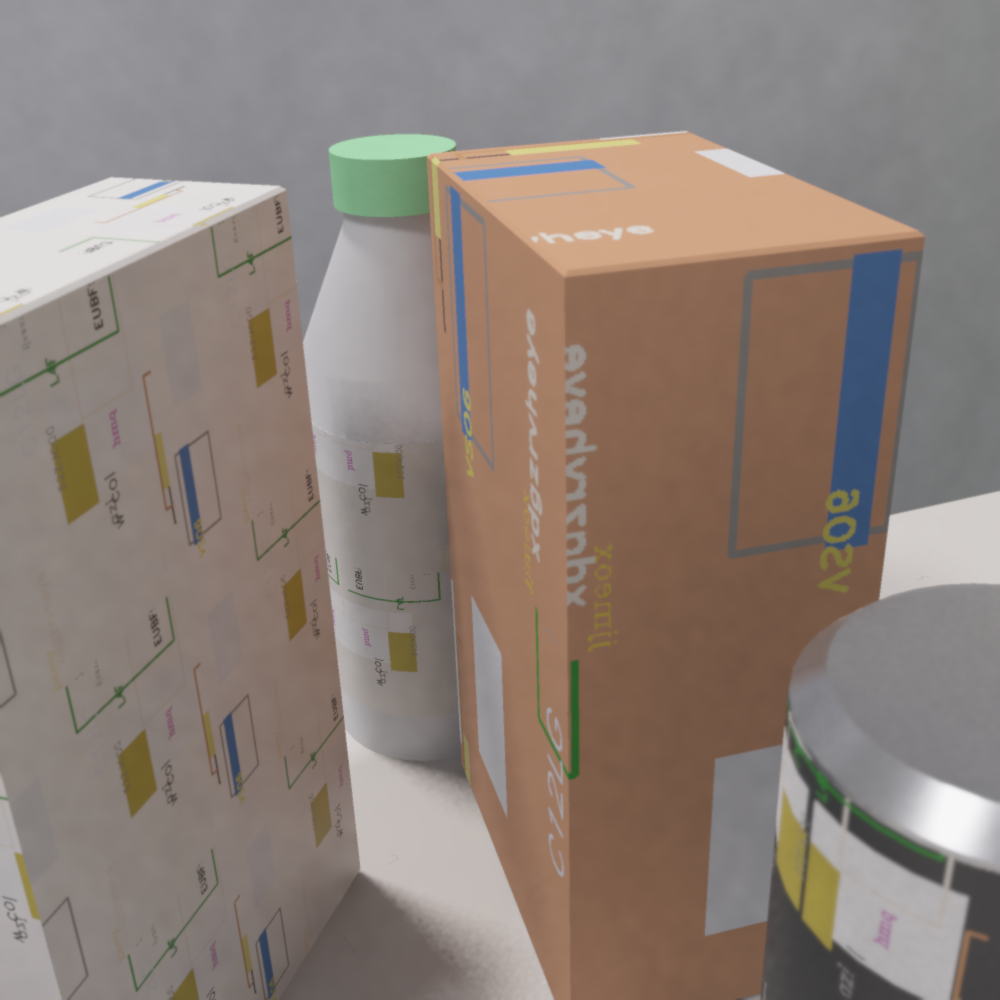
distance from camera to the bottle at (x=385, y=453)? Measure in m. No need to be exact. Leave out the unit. 0.30
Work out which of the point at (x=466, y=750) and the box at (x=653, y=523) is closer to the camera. box at (x=653, y=523)
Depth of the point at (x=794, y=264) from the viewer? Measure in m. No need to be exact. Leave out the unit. 0.19
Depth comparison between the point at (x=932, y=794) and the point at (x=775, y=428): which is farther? point at (x=775, y=428)
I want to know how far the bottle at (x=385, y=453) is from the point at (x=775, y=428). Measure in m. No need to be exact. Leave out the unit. 0.12
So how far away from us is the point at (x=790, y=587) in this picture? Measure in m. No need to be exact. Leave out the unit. 0.22
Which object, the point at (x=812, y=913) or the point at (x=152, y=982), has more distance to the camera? point at (x=152, y=982)
